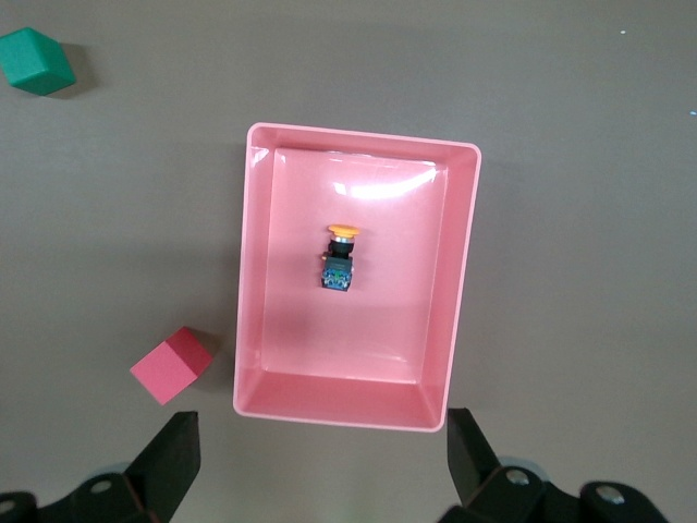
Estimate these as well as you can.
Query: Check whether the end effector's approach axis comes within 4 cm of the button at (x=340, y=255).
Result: yes
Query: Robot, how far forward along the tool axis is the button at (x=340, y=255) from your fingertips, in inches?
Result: Roughly 14.2 in.
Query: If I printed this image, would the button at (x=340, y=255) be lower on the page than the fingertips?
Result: No.
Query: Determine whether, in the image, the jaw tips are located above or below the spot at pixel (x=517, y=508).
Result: Above.
